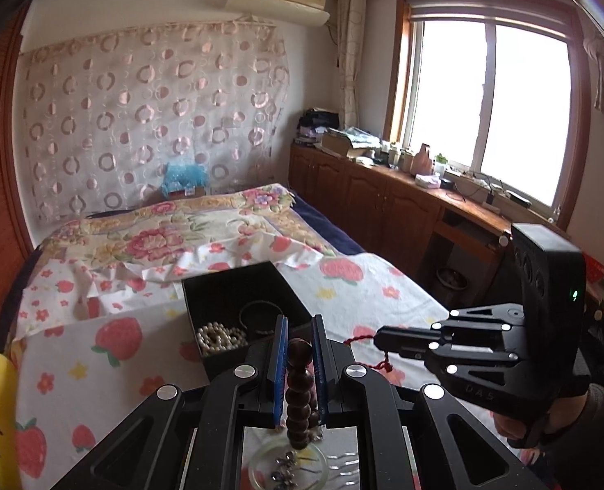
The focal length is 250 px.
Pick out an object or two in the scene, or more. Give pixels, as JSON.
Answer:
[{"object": "thin red twisted cord", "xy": [361, 340]}]

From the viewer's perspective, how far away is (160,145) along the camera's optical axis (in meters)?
1.629

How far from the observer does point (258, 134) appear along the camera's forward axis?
1.995 meters

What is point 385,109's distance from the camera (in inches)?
69.21

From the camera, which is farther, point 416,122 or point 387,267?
point 416,122

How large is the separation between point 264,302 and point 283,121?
2.102 metres

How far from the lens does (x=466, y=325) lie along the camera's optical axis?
0.529 ft

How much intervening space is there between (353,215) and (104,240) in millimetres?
1556

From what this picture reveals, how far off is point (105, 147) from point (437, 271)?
8.260 feet

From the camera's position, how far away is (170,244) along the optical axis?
95.8cm

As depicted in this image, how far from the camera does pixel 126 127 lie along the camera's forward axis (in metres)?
1.389

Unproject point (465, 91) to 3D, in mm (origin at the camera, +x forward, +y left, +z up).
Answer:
(1260, -1151, 1106)

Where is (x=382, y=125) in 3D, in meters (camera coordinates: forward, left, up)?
(1.829, -0.657, 0.980)

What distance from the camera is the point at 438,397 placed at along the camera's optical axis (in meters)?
0.058

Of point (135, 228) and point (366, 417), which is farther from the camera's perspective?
point (135, 228)

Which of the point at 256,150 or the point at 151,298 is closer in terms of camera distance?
the point at 151,298

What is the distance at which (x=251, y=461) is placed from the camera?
16.5 centimetres

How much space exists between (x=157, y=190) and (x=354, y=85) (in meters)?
1.879
